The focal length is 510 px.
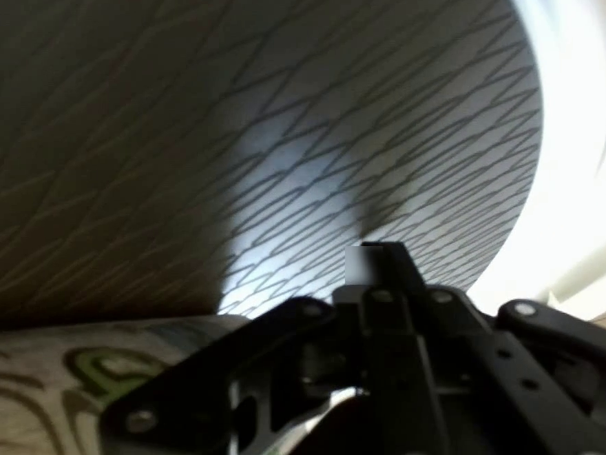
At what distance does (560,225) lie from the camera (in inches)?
11.57

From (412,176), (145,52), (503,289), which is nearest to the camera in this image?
(145,52)

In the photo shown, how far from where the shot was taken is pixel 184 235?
13.2 centimetres

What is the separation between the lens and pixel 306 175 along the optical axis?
0.432 feet

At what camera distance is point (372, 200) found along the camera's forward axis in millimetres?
157

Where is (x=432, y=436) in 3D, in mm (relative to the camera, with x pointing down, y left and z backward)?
(30, -19, -74)

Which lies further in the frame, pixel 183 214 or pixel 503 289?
pixel 503 289

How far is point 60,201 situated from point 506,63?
4.30 inches

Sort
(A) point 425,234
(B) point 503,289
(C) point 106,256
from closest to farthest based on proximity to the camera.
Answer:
(C) point 106,256 < (A) point 425,234 < (B) point 503,289

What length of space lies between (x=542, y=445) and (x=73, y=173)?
9.4 centimetres

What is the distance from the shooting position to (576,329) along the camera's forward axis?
11.4 centimetres

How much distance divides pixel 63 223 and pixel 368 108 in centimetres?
7.4

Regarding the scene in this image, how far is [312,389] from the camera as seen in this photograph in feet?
0.407

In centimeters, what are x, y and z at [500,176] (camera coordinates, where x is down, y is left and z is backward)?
(-1.8, -6.9, -17.9)

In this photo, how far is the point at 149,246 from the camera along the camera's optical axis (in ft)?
0.423

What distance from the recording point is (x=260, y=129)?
0.111 metres

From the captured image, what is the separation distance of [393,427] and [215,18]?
0.234 feet

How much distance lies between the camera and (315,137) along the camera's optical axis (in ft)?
0.395

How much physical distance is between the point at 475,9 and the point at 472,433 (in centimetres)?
8.4

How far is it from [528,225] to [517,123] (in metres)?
0.135

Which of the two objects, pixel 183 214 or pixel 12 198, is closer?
pixel 12 198

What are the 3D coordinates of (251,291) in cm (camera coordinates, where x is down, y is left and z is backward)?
(2.2, 1.8, -17.4)

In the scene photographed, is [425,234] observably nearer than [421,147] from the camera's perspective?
No
